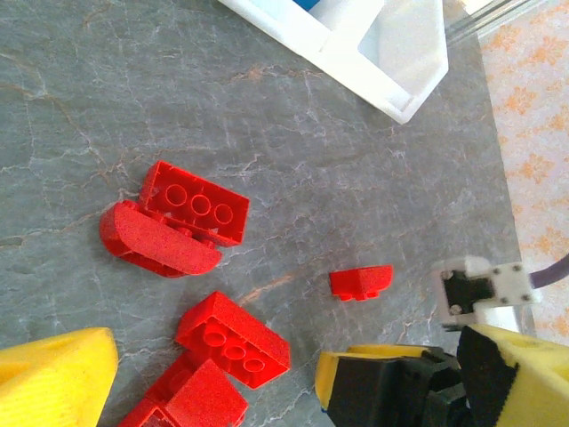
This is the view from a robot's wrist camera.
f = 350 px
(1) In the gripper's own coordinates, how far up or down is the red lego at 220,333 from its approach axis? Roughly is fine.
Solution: Down: 73mm.
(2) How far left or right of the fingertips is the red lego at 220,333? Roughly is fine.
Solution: Left: 36mm.
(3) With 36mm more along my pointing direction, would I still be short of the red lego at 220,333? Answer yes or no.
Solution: Yes.
